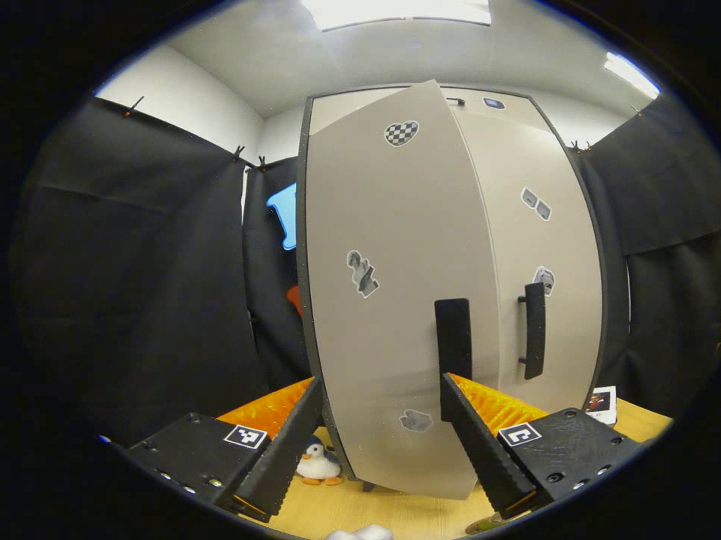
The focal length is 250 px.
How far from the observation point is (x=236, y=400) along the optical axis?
743 mm

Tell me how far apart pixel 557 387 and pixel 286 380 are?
1.05 m

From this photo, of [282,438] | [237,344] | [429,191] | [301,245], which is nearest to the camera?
[282,438]

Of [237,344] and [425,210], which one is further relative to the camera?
[237,344]

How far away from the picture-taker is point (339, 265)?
315 mm

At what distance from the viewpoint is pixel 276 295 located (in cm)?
99.1

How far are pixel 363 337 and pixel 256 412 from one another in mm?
212

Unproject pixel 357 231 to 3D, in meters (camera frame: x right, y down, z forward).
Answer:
(-0.004, -0.056, 0.305)

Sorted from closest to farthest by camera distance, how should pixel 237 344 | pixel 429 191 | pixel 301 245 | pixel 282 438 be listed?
pixel 282 438, pixel 429 191, pixel 301 245, pixel 237 344

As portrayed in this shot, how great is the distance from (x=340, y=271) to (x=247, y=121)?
1.80 meters

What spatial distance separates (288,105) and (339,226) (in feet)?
6.05

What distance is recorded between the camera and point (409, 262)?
27.1 cm

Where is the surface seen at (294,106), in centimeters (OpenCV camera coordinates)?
(-56.6, -144.2, 142.0)

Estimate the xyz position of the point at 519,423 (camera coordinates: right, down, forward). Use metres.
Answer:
(0.064, 0.074, 0.065)

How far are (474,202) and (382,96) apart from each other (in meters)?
0.35

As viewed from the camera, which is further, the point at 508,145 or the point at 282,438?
the point at 508,145

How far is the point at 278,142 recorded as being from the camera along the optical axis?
1427 millimetres

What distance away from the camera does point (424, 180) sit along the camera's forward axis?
26.4 cm

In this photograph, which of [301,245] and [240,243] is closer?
[301,245]

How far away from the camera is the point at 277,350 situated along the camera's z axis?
3.216ft

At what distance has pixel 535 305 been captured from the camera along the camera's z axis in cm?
21.2

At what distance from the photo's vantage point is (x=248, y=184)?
1015 millimetres

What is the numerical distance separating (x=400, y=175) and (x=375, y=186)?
1.46 inches
